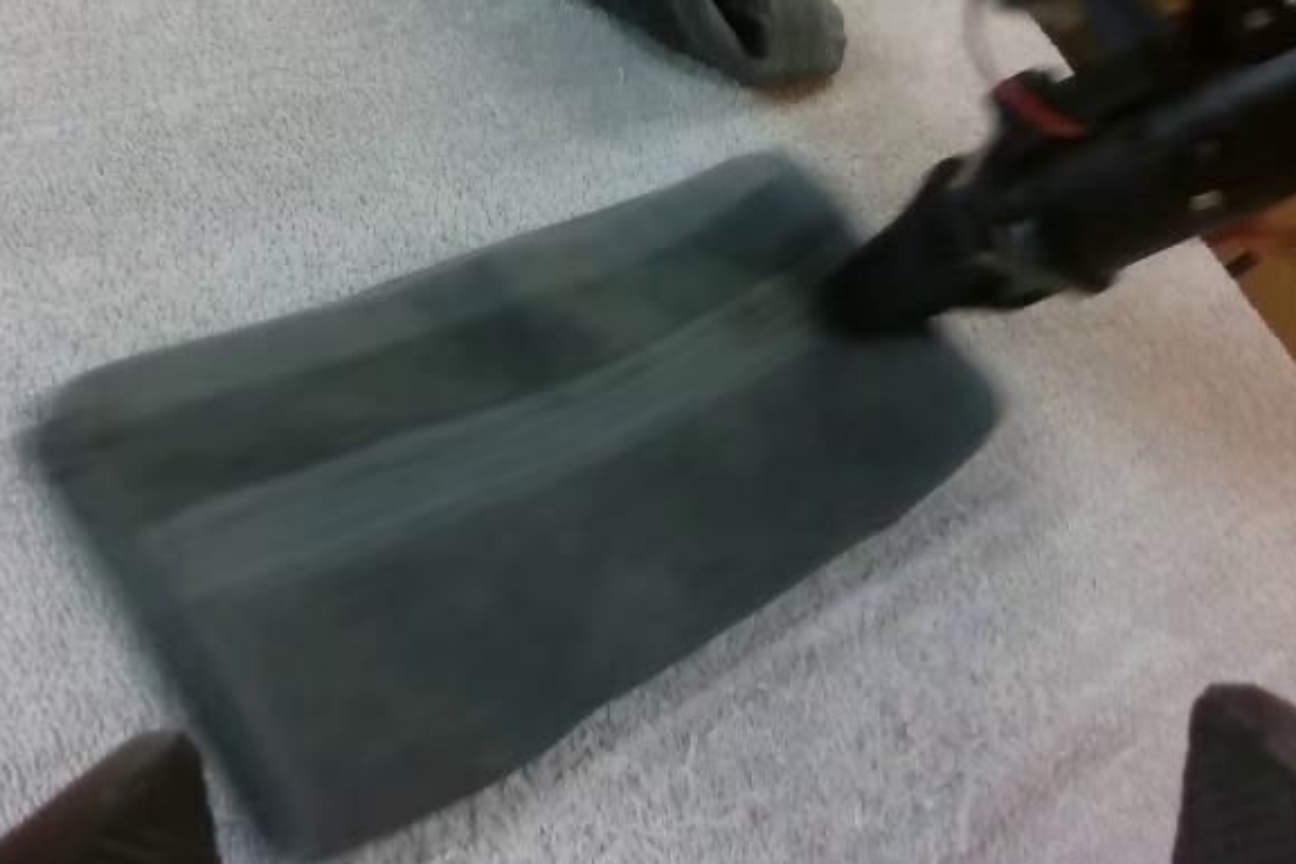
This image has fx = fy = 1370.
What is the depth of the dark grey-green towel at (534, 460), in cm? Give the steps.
True size ~ 13.4 cm
Edge pixels: (423, 275), (661, 670)
Size in pixels = sqrt((661 - 423)**2 + (670 - 275)**2) = 461 px
Depth = focal length * true size / size in pixels = 1370 * 13.4 / 461 = 39.8 cm
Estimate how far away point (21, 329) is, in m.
0.342
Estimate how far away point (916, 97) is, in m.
0.560
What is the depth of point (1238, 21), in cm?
33.1
